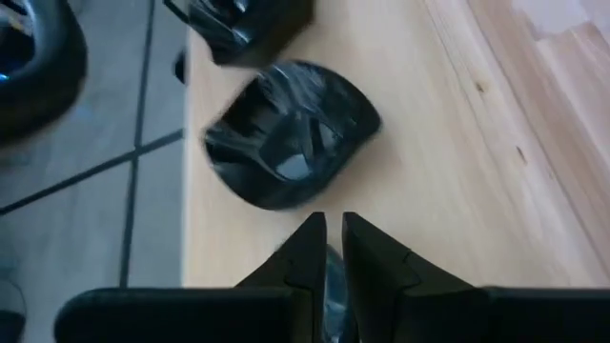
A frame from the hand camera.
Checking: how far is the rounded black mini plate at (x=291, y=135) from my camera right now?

175 mm

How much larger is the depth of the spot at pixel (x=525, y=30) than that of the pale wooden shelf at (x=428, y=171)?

146 mm

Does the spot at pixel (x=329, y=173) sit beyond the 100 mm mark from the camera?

Yes

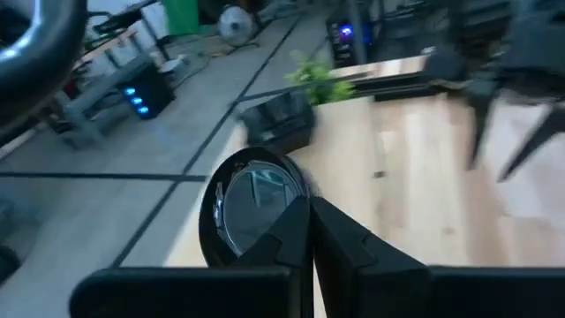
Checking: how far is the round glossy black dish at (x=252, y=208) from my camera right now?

121 mm

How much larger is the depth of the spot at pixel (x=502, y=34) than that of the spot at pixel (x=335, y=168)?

168 mm

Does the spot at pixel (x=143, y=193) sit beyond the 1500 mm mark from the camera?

Yes

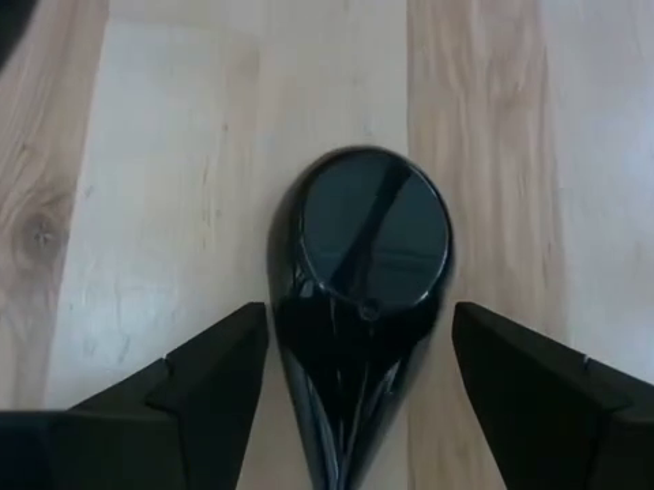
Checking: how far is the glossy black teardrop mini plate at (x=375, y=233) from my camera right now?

107 mm

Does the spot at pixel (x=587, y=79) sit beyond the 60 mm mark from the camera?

Yes

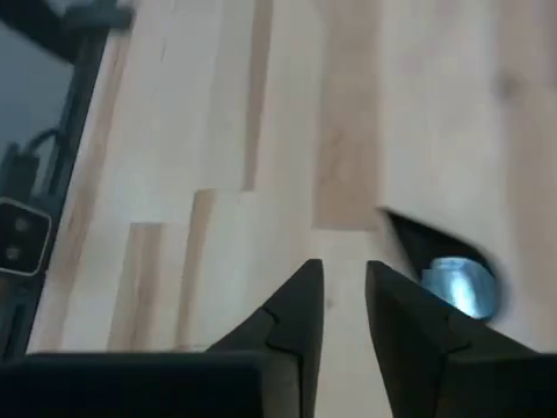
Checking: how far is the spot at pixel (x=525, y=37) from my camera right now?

281 mm

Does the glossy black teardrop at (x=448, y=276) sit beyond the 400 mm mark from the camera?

No

